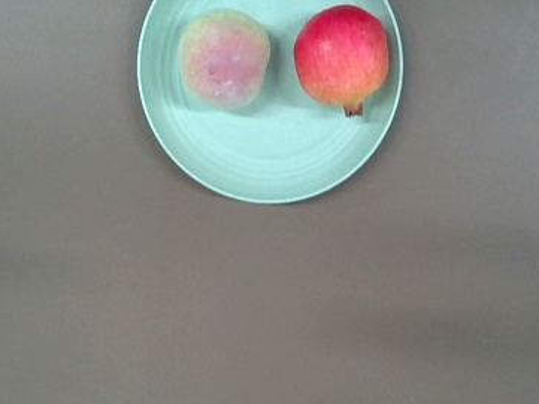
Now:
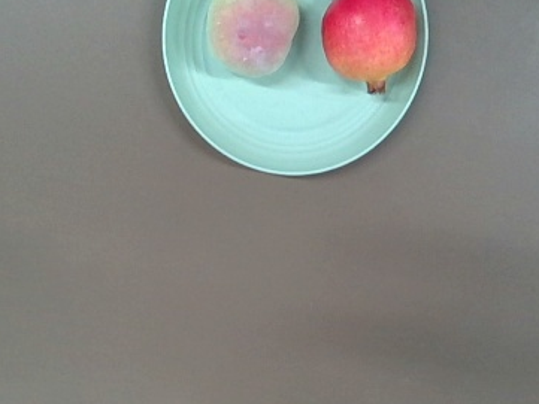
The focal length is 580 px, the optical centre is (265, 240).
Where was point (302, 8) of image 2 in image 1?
[274, 37]
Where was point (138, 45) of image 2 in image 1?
[117, 85]
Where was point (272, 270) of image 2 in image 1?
[266, 297]
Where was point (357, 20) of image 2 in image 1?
[325, 46]
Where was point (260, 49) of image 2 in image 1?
[231, 83]
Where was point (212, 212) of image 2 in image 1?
[202, 243]
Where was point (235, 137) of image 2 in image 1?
[218, 169]
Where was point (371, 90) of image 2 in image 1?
[348, 113]
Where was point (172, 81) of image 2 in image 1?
[150, 117]
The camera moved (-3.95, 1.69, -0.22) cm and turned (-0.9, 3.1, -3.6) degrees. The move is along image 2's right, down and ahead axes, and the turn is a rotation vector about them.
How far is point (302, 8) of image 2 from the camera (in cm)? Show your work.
Match in image 1: (274, 37)
Lens distortion: small
Without the rotation = (274, 37) rotated by (0.9, -3.1, 3.6) degrees = (256, 27)
Shift in x = 256 - 302 = -46 px
Pixels from centre = 256 - 265 = -9 px
Depth = (focal length × move right - pixels from centre × move ahead) / shift = (580 × (-3.95) - (-9) × (-0.22)) / (-46) = (-2291 - 1.98) / (-46) = -2292.98 / (-46) = 49.8 cm
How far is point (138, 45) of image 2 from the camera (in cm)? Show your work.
Match in image 1: (117, 85)
Lens distortion: small
Without the rotation = (117, 85) rotated by (0.9, -3.1, 3.6) degrees = (93, 63)
Shift in x = 93 - 138 = -45 px
Pixels from centre = 93 - 265 = -172 px
Depth = (focal length × move right - pixels from centre × move ahead) / shift = (580 × (-3.95) - (-172) × (-0.22)) / (-45) = (-2291 - 37.84) / (-45) = -2328.84 / (-45) = 51.8 cm
